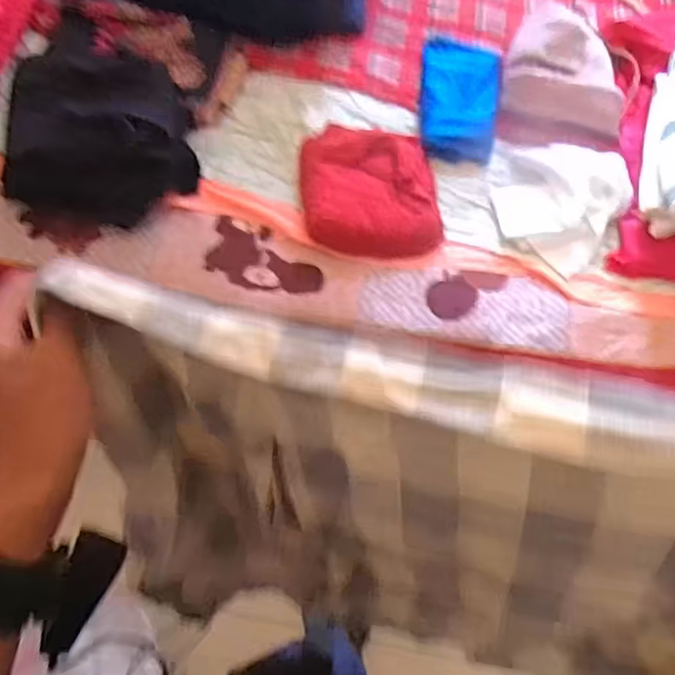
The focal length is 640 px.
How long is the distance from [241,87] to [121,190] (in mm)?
339

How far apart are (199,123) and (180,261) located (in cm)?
27.6

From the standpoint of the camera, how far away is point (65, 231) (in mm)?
1103

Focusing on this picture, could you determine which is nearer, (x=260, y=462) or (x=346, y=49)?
(x=260, y=462)

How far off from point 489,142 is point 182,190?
1.944 ft

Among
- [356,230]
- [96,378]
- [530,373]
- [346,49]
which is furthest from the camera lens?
[346,49]

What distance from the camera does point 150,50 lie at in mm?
1221

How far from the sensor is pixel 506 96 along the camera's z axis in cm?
122.9

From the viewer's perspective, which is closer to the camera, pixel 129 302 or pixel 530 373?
pixel 530 373

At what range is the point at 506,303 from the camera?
43.63 inches

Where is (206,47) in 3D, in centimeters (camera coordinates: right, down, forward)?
(-26.4, -58.3, 128.2)

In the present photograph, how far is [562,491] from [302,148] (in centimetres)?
96.8

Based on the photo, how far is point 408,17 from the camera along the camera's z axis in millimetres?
1362

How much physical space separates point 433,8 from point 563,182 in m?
0.519

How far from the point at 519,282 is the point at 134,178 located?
2.281ft

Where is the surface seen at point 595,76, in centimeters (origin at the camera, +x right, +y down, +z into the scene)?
(53.4, -53.9, 131.7)

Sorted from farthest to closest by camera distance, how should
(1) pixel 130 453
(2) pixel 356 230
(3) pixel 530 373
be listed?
(2) pixel 356 230 > (1) pixel 130 453 > (3) pixel 530 373

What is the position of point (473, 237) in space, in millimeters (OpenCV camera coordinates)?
(252, -185, 1178)

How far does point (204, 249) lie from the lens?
1.117 metres

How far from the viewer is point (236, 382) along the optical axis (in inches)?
15.46

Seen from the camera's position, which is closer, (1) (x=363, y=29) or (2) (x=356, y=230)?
(2) (x=356, y=230)

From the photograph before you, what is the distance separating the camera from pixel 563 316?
43.48 inches

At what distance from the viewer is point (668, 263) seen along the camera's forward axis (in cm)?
113.4
